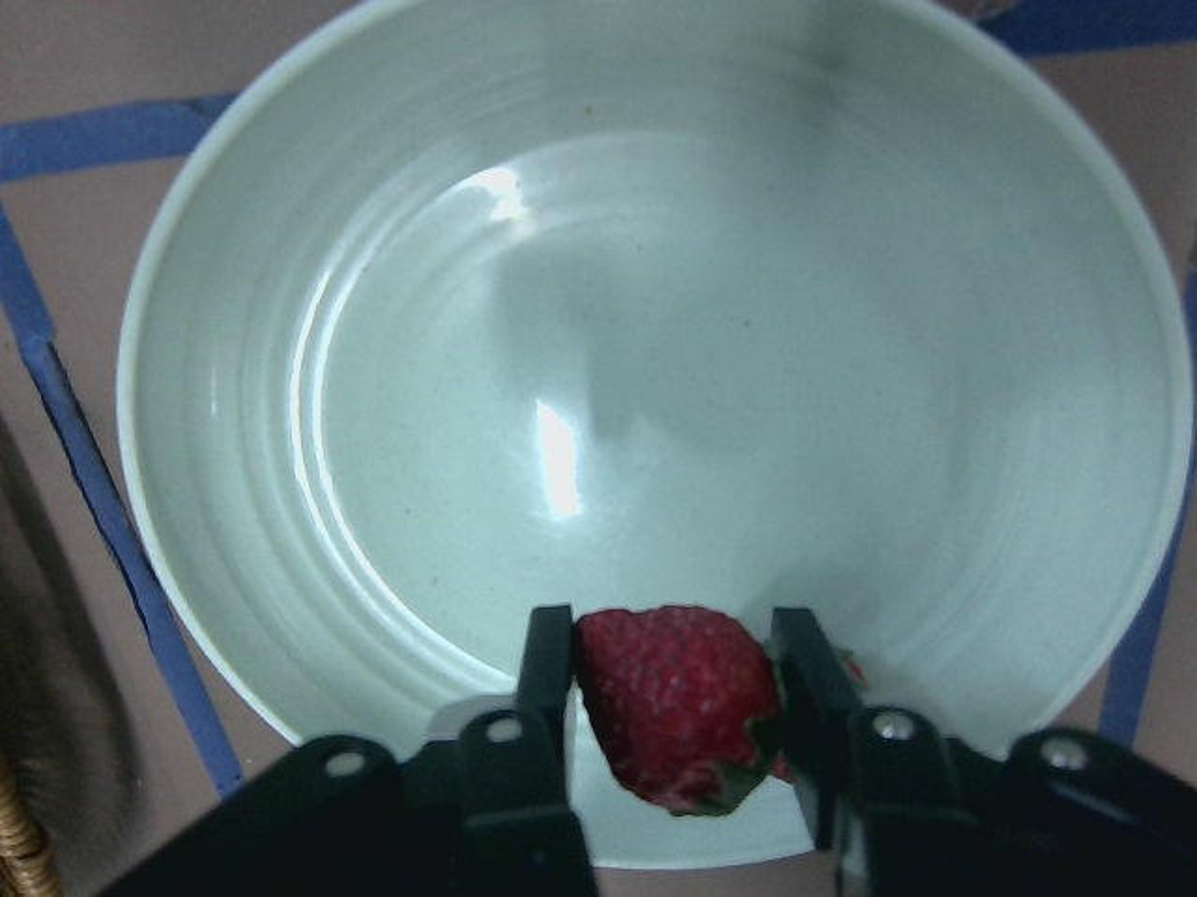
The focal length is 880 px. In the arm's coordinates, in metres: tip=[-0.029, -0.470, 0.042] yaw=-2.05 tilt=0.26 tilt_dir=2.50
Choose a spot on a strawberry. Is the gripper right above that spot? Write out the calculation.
Strawberry: pixel (679, 690)
Spot straight below the gripper: (676, 657)
Offset right in the picture ≈ 0.001 m
Offset up in the picture ≈ 0.013 m, after correcting for the viewing angle (in raw pixels, the point is below the landing spot)
Picture right, in the arm's axes = (cos(yaw), sin(yaw)) = (cos(-2.05), sin(-2.05)) = (-0.461, -0.887)
Picture up, in the arm's axes = (-sin(yaw), cos(yaw)) = (0.887, -0.461)
Move = offset right · picture right + offset up · picture up = 0.001 · (-0.461, -0.887) + 0.013 · (0.887, -0.461) = (0.011, -0.007) m
Target = tip + move = (-0.029, -0.470) + (0.011, -0.007) = (-0.018, -0.477) m
Distance to move = √(0.011² + (-0.007)²) = 0.013 m
Lined up (within 0.02 m)? 0.013 < 0.02, so yes
